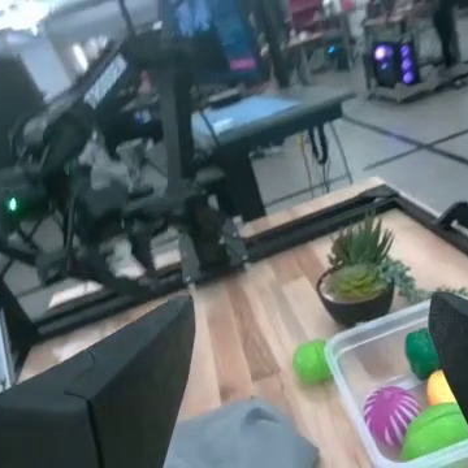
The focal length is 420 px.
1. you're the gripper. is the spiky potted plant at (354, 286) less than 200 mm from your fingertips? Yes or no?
no
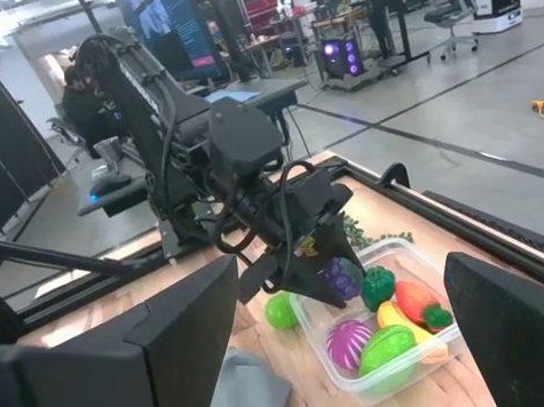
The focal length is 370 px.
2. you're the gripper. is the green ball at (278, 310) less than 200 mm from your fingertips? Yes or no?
no
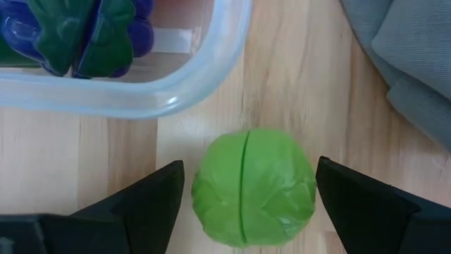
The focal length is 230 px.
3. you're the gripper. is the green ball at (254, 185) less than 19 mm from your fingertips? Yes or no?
no
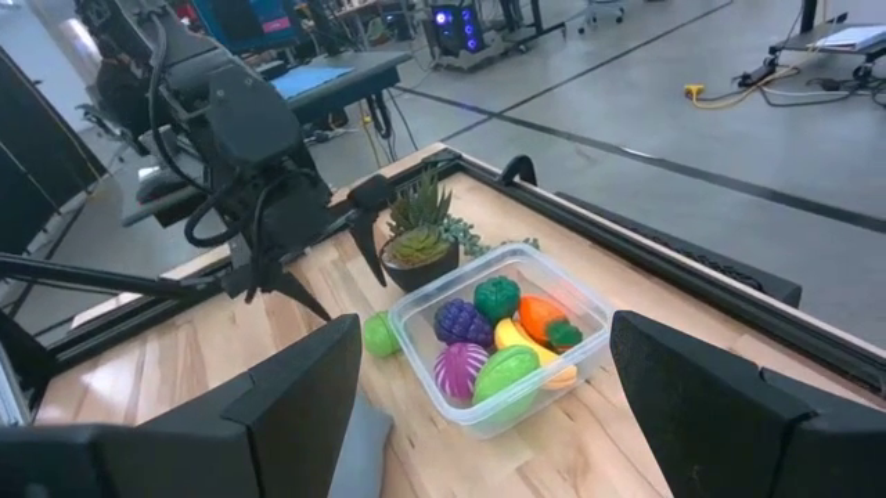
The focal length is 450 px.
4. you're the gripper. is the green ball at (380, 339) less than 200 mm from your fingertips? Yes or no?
no
